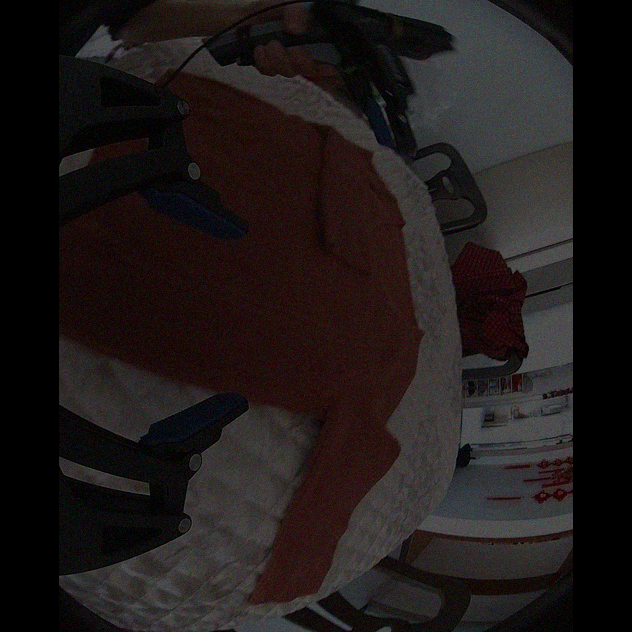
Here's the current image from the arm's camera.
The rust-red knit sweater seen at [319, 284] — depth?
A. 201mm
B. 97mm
A. 201mm
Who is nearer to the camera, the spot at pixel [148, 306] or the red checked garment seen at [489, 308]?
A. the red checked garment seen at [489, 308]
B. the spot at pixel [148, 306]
B. the spot at pixel [148, 306]
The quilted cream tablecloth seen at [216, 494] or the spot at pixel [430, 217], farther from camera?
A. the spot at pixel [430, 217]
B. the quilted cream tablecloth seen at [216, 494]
A. the spot at pixel [430, 217]
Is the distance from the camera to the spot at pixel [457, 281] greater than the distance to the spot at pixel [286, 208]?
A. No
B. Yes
B. Yes
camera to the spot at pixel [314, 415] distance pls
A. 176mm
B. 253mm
A. 176mm
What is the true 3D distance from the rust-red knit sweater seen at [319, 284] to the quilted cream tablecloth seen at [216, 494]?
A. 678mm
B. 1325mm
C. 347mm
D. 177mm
D. 177mm
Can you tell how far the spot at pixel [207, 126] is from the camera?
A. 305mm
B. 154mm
B. 154mm
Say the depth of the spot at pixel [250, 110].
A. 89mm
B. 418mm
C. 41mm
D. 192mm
D. 192mm
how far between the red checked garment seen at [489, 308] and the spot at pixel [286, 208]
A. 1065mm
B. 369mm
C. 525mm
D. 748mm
D. 748mm
